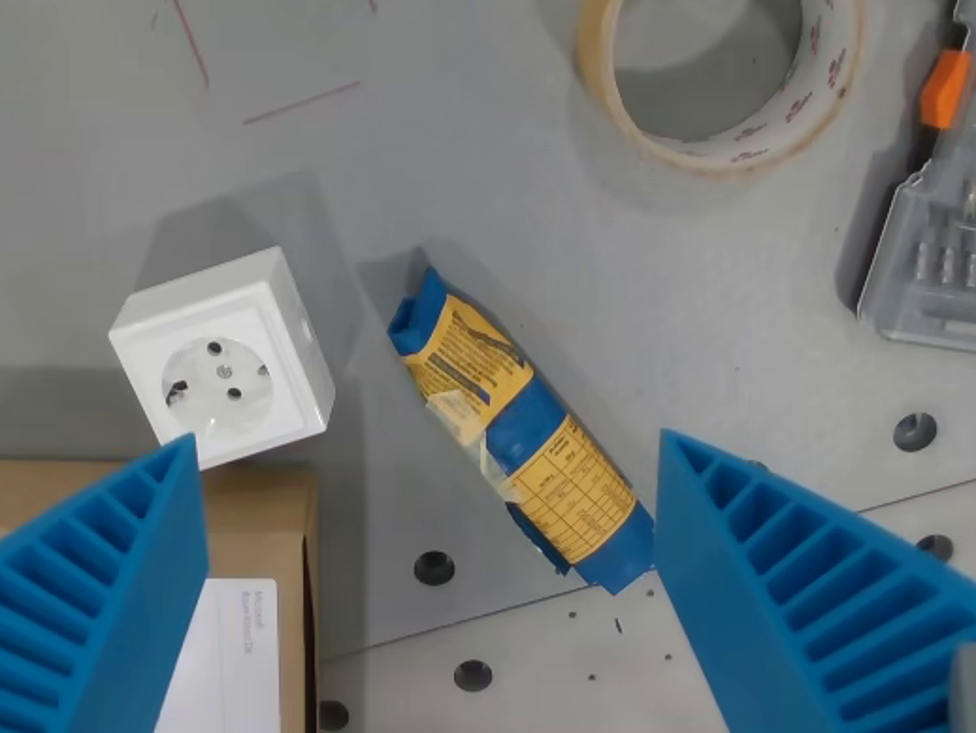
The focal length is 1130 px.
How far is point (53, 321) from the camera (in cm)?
44.7
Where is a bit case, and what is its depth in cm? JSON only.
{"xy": [958, 196], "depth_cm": 41.8}
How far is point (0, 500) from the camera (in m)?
0.441
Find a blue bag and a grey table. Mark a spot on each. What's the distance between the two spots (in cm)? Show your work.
Blue bag: pixel (519, 432), depth ≈ 44.5 cm
Grey table: pixel (44, 196), depth ≈ 42.6 cm
Gap across the image ≈ 19.9 cm
Depth gap = 44.5 − 42.6 = 1.9 cm
Total distance = √(gap across the image² + depth gap²) = √(19.9² + 1.9²) = 20.0 cm
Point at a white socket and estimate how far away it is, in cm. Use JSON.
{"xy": [223, 364], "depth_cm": 42.3}
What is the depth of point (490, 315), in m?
0.451
